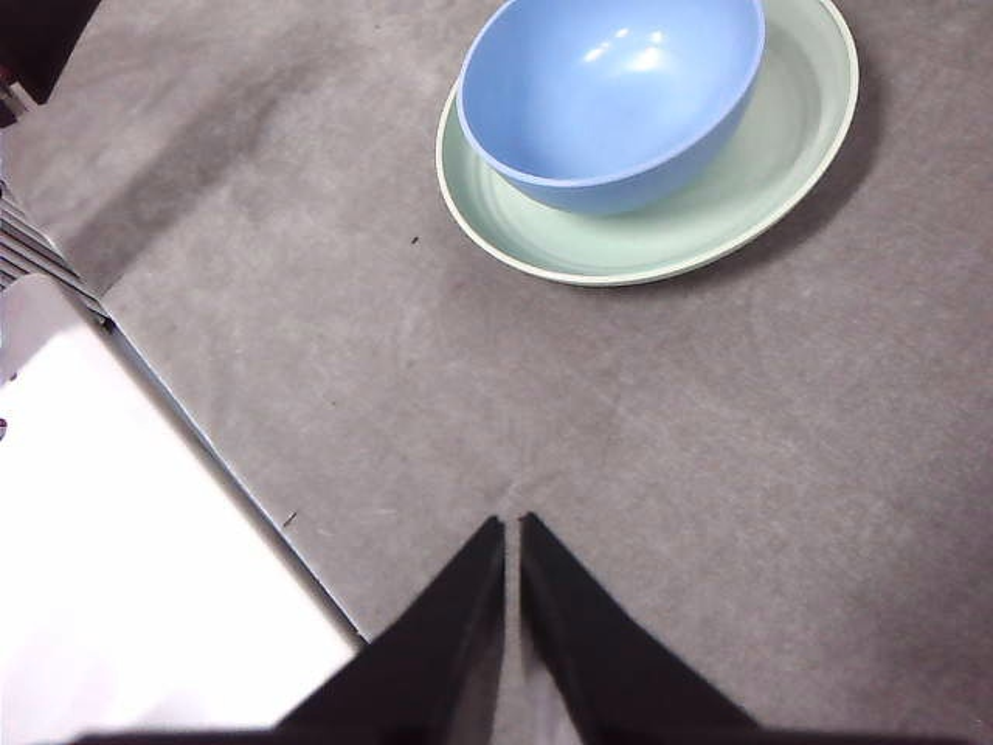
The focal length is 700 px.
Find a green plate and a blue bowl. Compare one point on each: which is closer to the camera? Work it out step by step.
Green plate: at (787, 140), depth ≈ 31.8 cm
Blue bowl: at (598, 104), depth ≈ 36.8 cm
Compare the depths: 31.8 < 36.8
Closer: green plate
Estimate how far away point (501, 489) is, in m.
0.305
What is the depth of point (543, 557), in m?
0.103
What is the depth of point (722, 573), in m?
0.264
